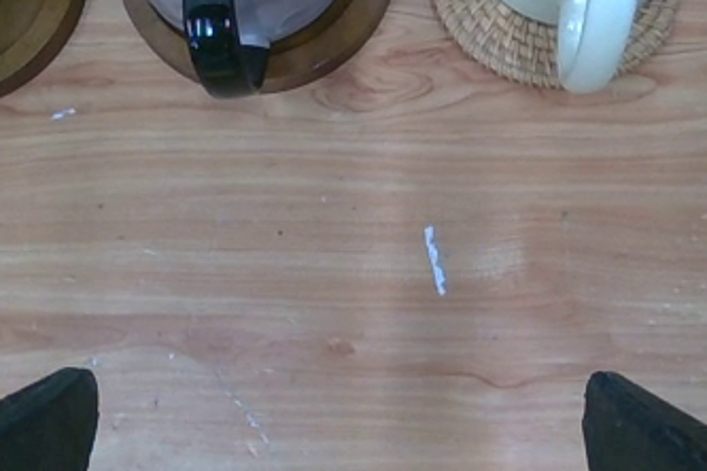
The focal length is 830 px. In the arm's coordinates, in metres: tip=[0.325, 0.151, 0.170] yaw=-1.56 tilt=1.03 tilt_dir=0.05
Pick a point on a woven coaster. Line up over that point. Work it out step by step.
Woven coaster: at (516, 45)
Where the gripper would land: (378, 407)
Offset right in the picture ≈ 0.052 m
Offset up in the picture ≈ 0.133 m
Picture right, in the arm's axes = (cos(yaw), sin(yaw)) = (cos(-1.56), sin(-1.56)) = (0.011, -1.000)
Picture up, in the arm's axes = (-sin(yaw), cos(yaw)) = (1.000, 0.011)
Move = offset right × picture right + offset up × picture up = 0.052 × (0.011, -1.000) + 0.133 × (1.000, 0.011) = (0.134, -0.051) m
Target = tip + move = (0.325, 0.151) + (0.134, -0.051) = (0.459, 0.100) m
Length of the move = √(0.134² + (-0.051)²) = 0.143 m
Already lined up (within 0.02 m)? 0.143 ≥ 0.02, so no
